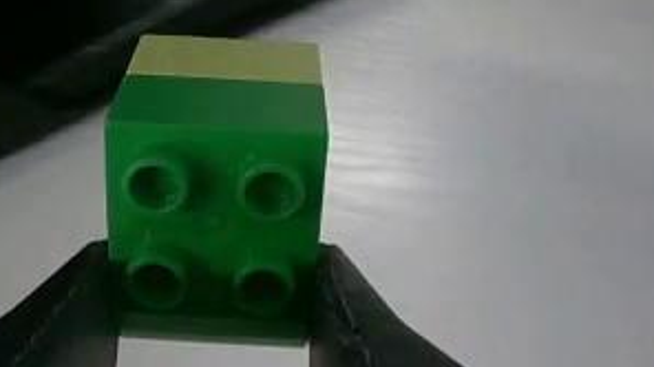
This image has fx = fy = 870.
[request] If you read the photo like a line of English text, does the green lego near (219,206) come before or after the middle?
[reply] before
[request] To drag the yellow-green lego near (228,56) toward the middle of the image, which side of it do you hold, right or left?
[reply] right
